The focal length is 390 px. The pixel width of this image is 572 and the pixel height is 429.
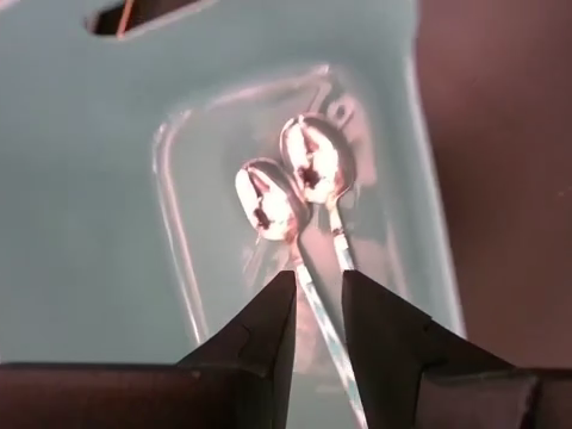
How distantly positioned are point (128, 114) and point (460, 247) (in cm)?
20.0

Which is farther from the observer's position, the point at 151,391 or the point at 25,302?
the point at 25,302

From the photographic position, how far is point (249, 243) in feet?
0.792

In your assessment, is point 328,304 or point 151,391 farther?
point 328,304

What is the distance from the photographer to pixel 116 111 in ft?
0.686

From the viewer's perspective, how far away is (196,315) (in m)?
0.253

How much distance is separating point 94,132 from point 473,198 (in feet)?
0.681

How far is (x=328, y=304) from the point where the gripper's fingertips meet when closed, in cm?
13.1

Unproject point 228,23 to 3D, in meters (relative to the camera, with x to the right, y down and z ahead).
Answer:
(-0.025, -0.081, 0.163)

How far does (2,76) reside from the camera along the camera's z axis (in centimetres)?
15.2

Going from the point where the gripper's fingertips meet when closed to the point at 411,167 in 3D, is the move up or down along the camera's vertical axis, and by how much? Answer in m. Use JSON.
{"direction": "up", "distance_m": 0.046}

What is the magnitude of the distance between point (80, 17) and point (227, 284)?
0.162 m

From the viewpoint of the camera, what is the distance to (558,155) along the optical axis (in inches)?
7.59

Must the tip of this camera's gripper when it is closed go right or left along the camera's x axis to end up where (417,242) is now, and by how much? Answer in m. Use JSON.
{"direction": "right", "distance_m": 0.064}

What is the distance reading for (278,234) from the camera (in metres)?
0.226

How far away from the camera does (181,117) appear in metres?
0.238

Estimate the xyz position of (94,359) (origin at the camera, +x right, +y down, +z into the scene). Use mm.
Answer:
(-96, 72, 190)

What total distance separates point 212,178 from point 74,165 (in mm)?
79

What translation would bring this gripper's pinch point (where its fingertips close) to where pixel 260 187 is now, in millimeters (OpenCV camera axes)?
(-23, -35, 112)

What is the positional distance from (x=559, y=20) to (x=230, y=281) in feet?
0.731

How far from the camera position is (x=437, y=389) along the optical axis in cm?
5.3

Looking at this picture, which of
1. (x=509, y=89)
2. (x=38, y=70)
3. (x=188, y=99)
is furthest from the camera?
(x=188, y=99)

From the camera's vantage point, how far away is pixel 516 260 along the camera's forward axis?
20.5cm

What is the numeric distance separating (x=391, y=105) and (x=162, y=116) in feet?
0.440

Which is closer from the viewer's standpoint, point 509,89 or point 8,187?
point 8,187

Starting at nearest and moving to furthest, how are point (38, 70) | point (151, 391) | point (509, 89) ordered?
1. point (151, 391)
2. point (38, 70)
3. point (509, 89)

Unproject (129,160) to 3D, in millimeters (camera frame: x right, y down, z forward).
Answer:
(-96, -33, 234)
